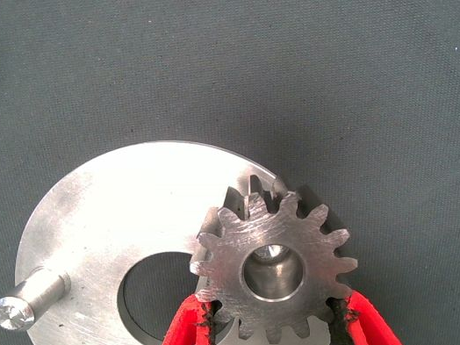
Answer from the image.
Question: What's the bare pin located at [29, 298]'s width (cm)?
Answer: I'd put it at 1.4 cm.

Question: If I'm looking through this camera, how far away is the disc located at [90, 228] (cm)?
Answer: Around 13.3 cm.

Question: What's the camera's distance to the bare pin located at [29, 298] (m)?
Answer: I'd estimate 0.119 m.

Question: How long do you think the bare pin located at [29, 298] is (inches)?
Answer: That's around 1.1 in.

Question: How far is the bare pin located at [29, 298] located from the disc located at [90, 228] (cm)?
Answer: Just about 3.2 cm.

